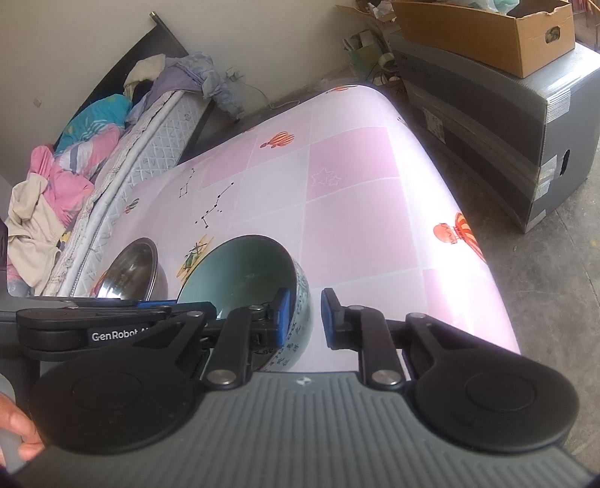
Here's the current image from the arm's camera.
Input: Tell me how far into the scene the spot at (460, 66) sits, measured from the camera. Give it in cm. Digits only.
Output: 46
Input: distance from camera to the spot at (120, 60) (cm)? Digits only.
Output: 132
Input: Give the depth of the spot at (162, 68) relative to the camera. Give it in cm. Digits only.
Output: 133
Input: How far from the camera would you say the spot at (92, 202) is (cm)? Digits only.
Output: 73
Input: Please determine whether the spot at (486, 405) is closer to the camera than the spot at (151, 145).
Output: yes
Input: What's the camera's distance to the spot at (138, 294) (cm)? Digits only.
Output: 34
